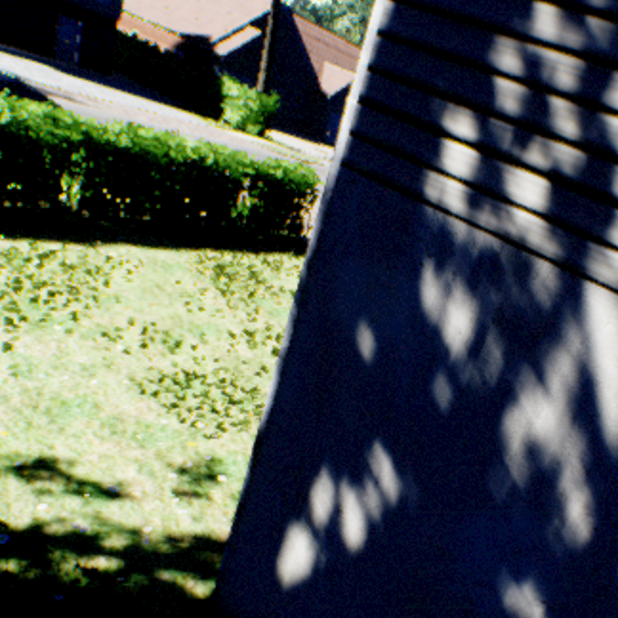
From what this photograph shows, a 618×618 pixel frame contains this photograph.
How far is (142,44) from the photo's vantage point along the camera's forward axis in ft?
144

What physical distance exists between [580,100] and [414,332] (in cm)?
138

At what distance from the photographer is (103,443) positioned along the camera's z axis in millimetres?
6587

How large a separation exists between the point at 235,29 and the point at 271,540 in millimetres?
45301

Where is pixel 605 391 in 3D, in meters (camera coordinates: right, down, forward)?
(1.38, 0.38, 2.62)

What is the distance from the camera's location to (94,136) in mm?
12738

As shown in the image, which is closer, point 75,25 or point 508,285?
point 508,285

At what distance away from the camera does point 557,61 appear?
2787mm

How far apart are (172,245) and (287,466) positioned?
402 inches

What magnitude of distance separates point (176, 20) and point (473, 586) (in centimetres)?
4970

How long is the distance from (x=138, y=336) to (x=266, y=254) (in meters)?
6.47

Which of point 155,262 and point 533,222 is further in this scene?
point 155,262

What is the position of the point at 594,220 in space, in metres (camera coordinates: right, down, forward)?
(1.29, -0.40, 2.67)

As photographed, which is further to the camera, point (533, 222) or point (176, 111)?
point (176, 111)

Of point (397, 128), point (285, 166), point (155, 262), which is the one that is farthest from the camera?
point (285, 166)

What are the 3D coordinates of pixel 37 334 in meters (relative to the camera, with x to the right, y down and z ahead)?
(-3.27, 0.42, 8.46)

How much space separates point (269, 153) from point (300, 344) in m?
30.3

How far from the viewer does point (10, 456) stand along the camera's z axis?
6058mm

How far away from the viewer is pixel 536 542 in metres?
2.86

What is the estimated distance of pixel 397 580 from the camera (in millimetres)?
3490

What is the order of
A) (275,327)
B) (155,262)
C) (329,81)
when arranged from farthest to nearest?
(329,81) → (155,262) → (275,327)

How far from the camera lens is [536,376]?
2.86 meters

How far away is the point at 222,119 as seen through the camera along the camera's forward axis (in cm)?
3871
